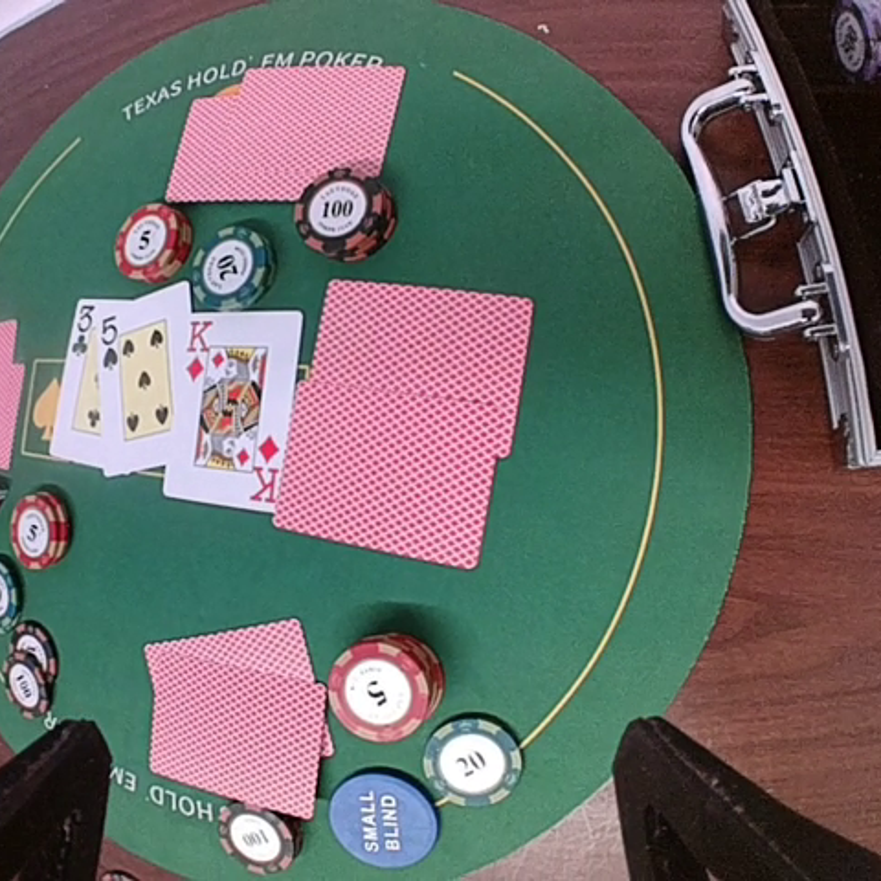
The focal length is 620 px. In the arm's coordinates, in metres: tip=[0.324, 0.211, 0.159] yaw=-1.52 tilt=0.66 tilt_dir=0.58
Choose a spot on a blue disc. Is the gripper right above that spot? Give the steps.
Blue disc: pixel (380, 819)
Spot straight below the gripper: (499, 627)
Offset right in the image ≈ -0.048 m
Offset up in the image ≈ -0.087 m
Image right, in the arm's axes = (cos(yaw), sin(yaw)) = (cos(-1.52), sin(-1.52)) = (0.051, -0.999)
Image up, in the arm's axes = (-sin(yaw), cos(yaw)) = (0.999, 0.051)
Move = offset right × image right + offset up × image up = -0.048 × (0.051, -0.999) + (-0.087) × (0.999, 0.051) = (-0.089, 0.044) m
Goal = tip + move = (0.324, 0.211) + (-0.089, 0.044) = (0.235, 0.255) m
Length of the move = √((-0.089)² + 0.044²) = 0.099 m
Lined up (within 0.02 m)? 0.099 ≥ 0.02, so no
